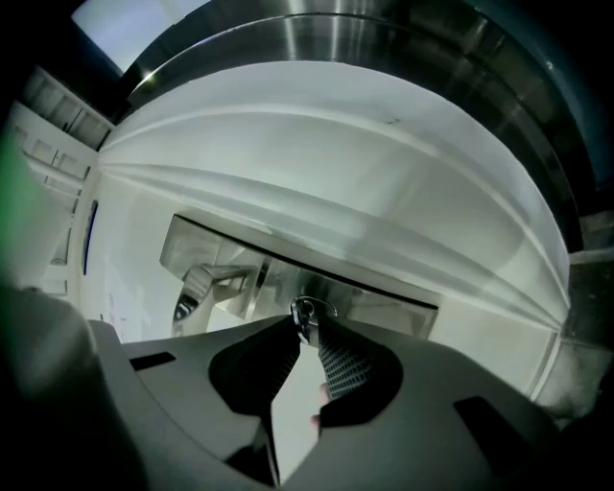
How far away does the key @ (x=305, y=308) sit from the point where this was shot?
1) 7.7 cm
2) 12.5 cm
2
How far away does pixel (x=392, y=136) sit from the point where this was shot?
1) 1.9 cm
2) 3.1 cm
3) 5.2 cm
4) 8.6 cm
4
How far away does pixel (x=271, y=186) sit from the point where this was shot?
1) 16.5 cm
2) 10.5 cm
2
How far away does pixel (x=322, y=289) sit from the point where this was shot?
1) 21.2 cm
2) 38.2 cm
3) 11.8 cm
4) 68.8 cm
3
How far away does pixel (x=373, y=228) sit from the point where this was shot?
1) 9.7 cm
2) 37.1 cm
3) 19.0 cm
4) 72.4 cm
1
